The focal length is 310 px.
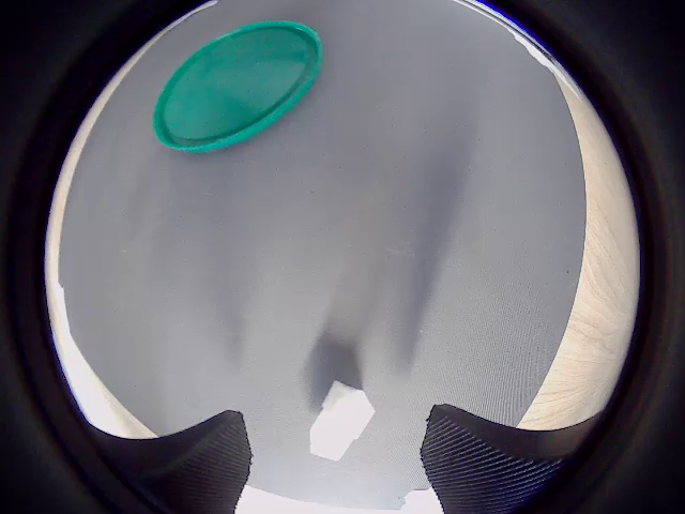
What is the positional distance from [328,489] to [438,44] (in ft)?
0.774

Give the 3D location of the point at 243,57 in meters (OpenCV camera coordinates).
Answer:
(-0.047, -0.097, 0.092)

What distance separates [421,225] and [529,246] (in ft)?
0.163

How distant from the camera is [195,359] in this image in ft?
0.338

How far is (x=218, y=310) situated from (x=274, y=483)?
10.1 cm

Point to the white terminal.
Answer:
[343,421]

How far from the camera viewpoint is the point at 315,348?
102 millimetres

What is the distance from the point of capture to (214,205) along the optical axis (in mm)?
100

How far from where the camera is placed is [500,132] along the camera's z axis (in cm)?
9.7

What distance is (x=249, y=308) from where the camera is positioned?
10.2cm

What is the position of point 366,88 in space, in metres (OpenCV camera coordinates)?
(0.008, -0.069, 0.097)

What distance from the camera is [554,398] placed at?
0.347 feet

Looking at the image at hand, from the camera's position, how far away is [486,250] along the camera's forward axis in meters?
0.100

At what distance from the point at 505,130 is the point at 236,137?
110 mm

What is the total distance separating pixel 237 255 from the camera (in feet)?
0.330
